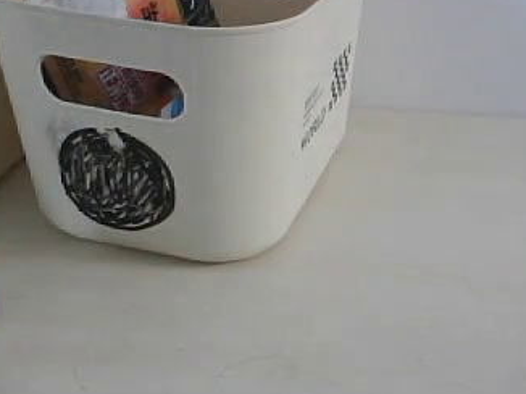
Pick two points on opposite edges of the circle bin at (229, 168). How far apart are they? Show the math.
True span ≈ 21.6 cm
Edges: (10, 94), (349, 94)
Apparent span = 349 - 10 = 339 px
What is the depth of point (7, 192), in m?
0.514
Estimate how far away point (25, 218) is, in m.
0.491
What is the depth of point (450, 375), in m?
0.400
